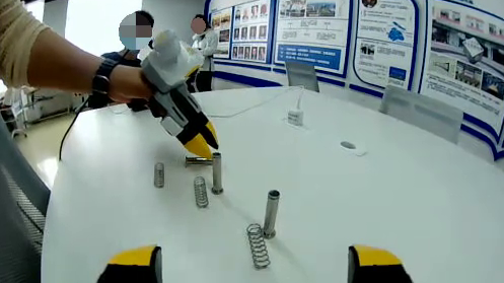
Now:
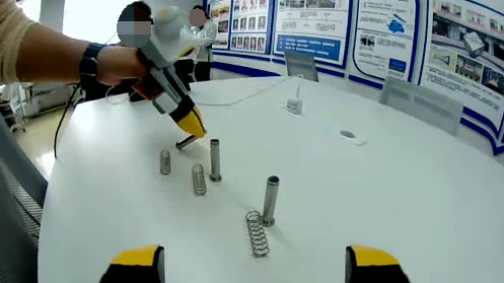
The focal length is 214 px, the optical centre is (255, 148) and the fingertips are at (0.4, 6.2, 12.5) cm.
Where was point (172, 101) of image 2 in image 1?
[177, 125]
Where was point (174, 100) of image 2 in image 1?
[179, 124]
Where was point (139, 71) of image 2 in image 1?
[144, 91]
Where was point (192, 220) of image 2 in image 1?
[193, 232]
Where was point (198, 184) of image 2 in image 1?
[200, 196]
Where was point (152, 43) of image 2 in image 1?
[153, 67]
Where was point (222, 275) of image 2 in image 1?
out of view
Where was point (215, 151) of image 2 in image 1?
[217, 164]
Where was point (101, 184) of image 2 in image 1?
[105, 194]
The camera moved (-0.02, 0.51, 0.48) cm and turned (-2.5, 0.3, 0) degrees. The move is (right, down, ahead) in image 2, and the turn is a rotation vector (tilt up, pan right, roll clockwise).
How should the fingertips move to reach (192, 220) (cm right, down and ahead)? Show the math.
Same point in image 1: (193, 232)
Lens distortion: small
With the camera's turn undone = (193, 232) rotated by (2.5, -0.3, 0) degrees = (193, 222)
Shift in y = 222 − 220 = 2 px, too small to triangulate
Estimated depth ≈ 21.3 cm
Right of the camera ≈ -6.7 cm
Down from the camera ≈ 7.7 cm
From the fingertips = (right, down, depth) − fingertips = (-6.7, 7.7, 21.3) − (0.4, 6.2, 12.5) = (-7.1, 1.5, 8.8) cm
Between the fingers? no
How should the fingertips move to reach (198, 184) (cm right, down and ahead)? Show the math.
Same point in image 1: (200, 196)
Lens distortion: small
With the camera's turn undone = (200, 196) rotated by (2.5, -0.3, 0) degrees = (199, 186)
Shift in y = 186 − 184 = 2 px, too small to triangulate
Estimated depth ≈ 26.2 cm
Right of the camera ≈ -7.2 cm
Down from the camera ≈ 4.5 cm
From the fingertips = (right, down, depth) − fingertips = (-7.2, 4.5, 26.2) − (0.4, 6.2, 12.5) = (-7.6, -1.7, 13.7) cm
Between the fingers? no
